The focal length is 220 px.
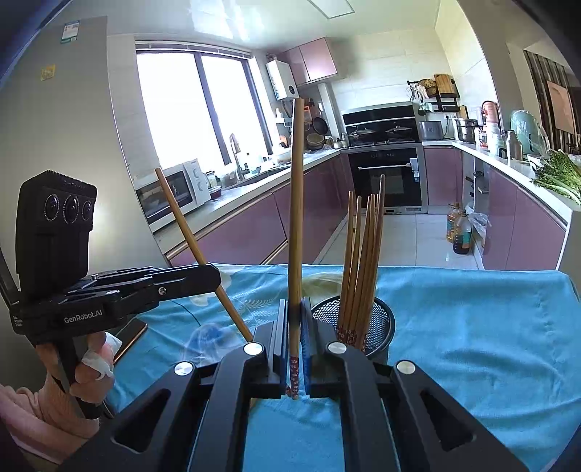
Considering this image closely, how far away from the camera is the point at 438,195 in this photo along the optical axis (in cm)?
193.4

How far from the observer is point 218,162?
1.743 metres

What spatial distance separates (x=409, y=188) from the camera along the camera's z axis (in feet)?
6.784

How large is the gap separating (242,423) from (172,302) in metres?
0.520

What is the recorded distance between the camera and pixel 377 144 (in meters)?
2.032

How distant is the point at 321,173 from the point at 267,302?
5.554ft

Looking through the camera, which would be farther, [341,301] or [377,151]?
[377,151]

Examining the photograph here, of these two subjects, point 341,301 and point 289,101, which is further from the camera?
point 289,101

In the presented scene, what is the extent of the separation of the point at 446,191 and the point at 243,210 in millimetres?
2064

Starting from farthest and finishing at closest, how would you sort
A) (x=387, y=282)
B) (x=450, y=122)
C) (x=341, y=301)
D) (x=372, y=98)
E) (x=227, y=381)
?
(x=372, y=98) > (x=450, y=122) > (x=387, y=282) > (x=341, y=301) > (x=227, y=381)

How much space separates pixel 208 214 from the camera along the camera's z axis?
34.16 inches

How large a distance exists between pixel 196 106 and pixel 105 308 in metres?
1.980

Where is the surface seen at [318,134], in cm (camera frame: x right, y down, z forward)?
(33.6, -150.4, 257.0)

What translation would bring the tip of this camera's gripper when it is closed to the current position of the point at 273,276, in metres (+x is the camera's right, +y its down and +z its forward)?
(-0.039, 0.015, 0.324)

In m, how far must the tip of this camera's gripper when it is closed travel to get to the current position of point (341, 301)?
0.107

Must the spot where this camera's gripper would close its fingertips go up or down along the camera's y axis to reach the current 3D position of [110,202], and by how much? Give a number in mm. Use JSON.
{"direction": "up", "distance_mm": 171}

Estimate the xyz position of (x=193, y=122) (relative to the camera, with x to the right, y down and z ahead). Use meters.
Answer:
(-0.799, -1.048, 1.467)

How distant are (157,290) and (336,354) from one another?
0.351 feet

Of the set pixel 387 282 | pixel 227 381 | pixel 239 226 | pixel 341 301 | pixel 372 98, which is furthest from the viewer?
pixel 372 98

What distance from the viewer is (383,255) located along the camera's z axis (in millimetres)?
1721

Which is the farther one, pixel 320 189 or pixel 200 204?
pixel 320 189

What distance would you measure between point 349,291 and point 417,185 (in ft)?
7.535

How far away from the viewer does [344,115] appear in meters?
2.339

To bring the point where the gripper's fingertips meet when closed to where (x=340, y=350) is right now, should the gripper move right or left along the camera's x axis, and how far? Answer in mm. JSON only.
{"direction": "right", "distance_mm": 17}

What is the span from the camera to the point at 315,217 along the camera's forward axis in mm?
1759

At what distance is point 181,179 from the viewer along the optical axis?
93.6cm

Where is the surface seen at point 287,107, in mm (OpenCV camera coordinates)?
(-51, -1719, 2271)
